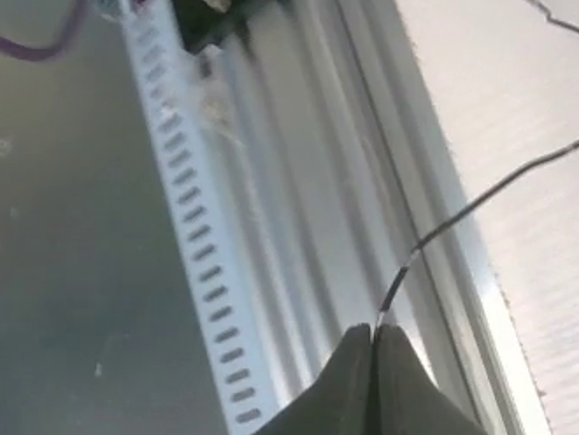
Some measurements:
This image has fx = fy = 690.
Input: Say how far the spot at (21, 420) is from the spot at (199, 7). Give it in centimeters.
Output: 31.1 cm.
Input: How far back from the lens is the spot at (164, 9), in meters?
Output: 0.403 m.
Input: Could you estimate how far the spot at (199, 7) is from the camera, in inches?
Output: 14.4 in.
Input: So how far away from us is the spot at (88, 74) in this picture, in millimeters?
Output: 452 mm.
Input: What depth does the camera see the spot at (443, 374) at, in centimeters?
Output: 27.5 cm.
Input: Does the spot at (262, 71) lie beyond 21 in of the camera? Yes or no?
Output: No.
